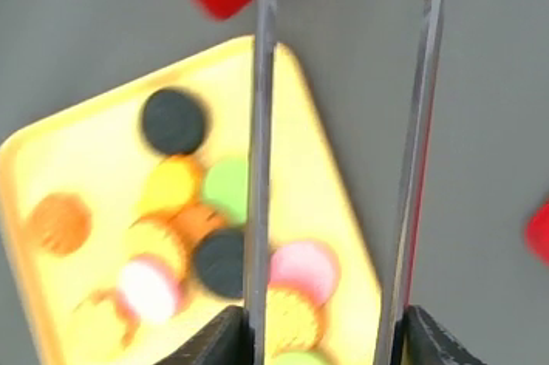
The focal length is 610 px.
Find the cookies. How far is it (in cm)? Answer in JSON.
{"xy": [215, 263], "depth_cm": 37.7}
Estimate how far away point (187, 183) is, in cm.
38.1
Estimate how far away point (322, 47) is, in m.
0.395
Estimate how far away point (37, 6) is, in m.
0.423
